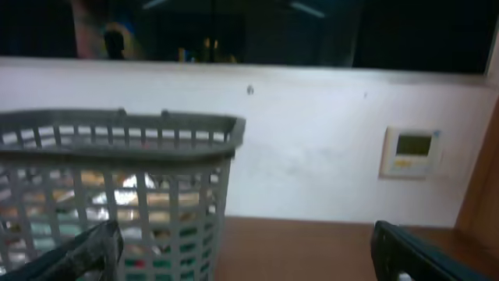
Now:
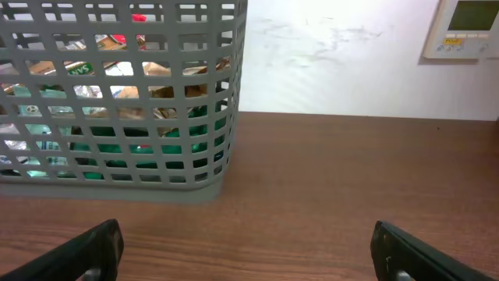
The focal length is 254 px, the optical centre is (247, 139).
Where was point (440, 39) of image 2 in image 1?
[392, 161]
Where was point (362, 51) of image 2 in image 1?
[330, 168]
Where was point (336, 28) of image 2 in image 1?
[307, 149]
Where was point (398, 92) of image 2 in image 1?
[364, 201]
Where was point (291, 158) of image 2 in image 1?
[269, 270]
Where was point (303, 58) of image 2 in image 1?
[281, 172]
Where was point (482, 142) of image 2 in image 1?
[440, 252]
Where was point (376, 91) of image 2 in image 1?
[346, 200]
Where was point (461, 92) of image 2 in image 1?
[417, 202]
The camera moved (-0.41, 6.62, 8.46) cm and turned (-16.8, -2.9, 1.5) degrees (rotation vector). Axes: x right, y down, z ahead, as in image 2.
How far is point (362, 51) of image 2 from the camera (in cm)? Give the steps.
Match in image 1: (330, 168)
Lens distortion: small
Corrected for the turn = (330, 168) rotated by (16.8, 2.9, -1.5) degrees = (345, 90)
Shift in y = 90 - 51 = 39 px
Pixels from centre = 90 - 139 = -49 px
Depth = (focal length * move down - pixels from centre * move ahead) / shift = (254 * 6.62 - (-49) * 8.46) / 39 = (1681.48 - (-414.54)) / 39 = 2096.02 / 39 = 53.7 cm
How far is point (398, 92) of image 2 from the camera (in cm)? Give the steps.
Match in image 1: (364, 201)
Lens distortion: small
Corrected for the turn = (364, 201) rotated by (16.8, 2.9, -1.5) degrees = (377, 123)
Shift in y = 123 - 92 = 31 px
Pixels from centre = 123 - 139 = -16 px
Depth = (focal length * move down - pixels from centre * move ahead) / shift = (254 * 6.62 - (-16) * 8.46) / 31 = (1681.48 - (-135.36)) / 31 = 1816.84 / 31 = 58.6 cm
